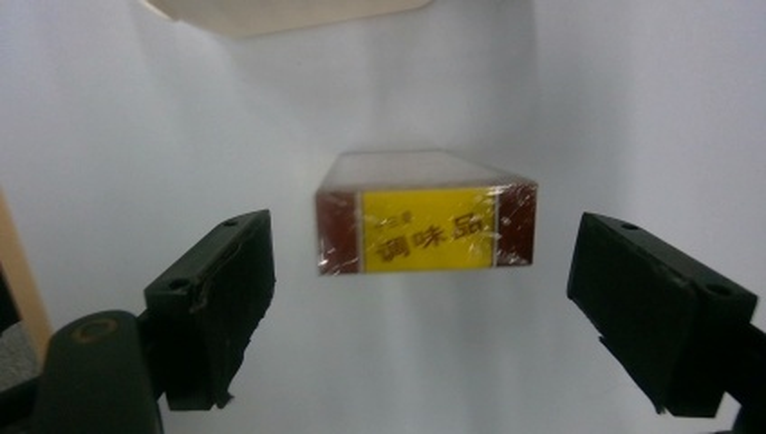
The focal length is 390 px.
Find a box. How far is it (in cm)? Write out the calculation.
Pixel: (421, 212)
Endpoints: (317, 214), (536, 205)
Size in the image = √((536 − 317)² + (214 − 205)²) = 219 px
Real size ≈ 5.7 cm
Depth = focal length × real size / size in the image = 390 × 5.7 / 219 = 10.2 cm
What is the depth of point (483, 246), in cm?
10.5
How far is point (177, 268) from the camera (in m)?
0.071
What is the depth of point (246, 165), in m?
0.217
